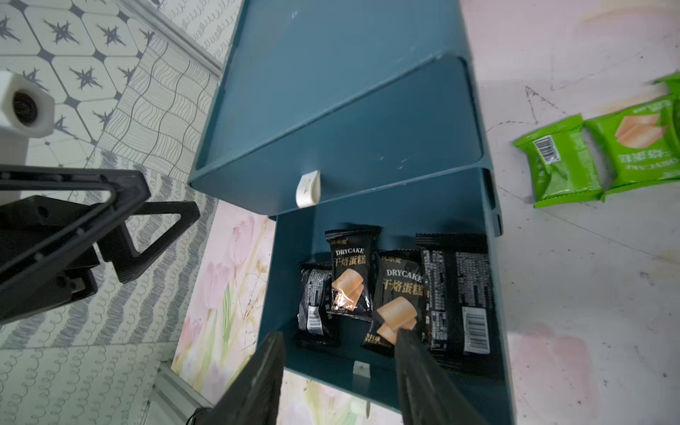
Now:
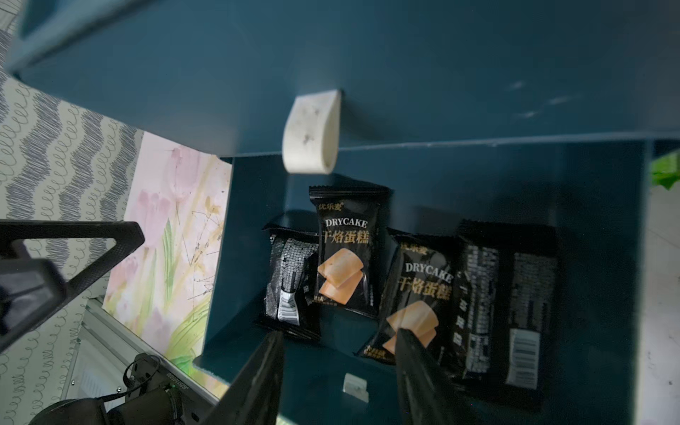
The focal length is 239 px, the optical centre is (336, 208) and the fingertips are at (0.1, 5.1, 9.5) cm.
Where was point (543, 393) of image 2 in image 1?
[495, 355]
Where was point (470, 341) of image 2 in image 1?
[432, 317]
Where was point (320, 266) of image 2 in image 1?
[333, 282]
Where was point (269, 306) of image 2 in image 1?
[301, 321]
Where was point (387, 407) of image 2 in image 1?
[384, 380]
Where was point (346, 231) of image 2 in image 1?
[350, 256]
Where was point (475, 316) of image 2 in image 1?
[433, 298]
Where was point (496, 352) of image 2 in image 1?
[453, 324]
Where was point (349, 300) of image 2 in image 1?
[355, 306]
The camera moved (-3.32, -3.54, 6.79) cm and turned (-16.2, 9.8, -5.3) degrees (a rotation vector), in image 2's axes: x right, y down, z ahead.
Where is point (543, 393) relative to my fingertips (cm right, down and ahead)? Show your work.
Match in image 1: (495, 355)
Lens distortion: small
With the camera's turn undone = (495, 355) rotated by (16.2, -9.8, 5.3) degrees = (419, 275)
Disparity in x = 419 - 543 = -124 px
Pixels from centre = 419 - 336 = 83 px
Depth = (focal length * move right - pixels from centre * move ahead) / disparity = (239 * (-3.32) - 83 * 6.79) / (-124) = (-793.48 - 563.57) / (-124) = -1357.05 / (-124) = 10.9 cm
Right of the camera: about 9.5 cm
Down from the camera: about 7.9 cm
Offset = (right, down, depth) - fingertips = (9.5, 7.9, 10.9) - (0.1, 5.1, 9.5) = (9.4, 2.8, 1.4) cm
Would closing now pinch that exact spot? no
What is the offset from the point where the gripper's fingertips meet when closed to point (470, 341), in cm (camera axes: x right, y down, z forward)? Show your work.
Match in image 1: (432, 317)
Lens distortion: small
With the camera's turn undone = (432, 317) rotated by (16.2, -9.8, 5.3) degrees = (375, 245)
Disparity in y = 245 - 341 = -96 px
Pixels from centre = 245 - 208 = 37 px
Depth = (focal length * move down - pixels from centre * move ahead) / disparity = (239 * (-3.54) - 37 * 6.79) / (-96) = (-846.06 - 251.23) / (-96) = -1097.29 / (-96) = 11.4 cm
Right of the camera: about 6.4 cm
Down from the camera: about 5.9 cm
Offset = (right, down, depth) - fingertips = (6.4, 5.9, 11.4) - (0.1, 5.1, 9.5) = (6.3, 0.8, 1.9) cm
Would closing now pinch that exact spot? no
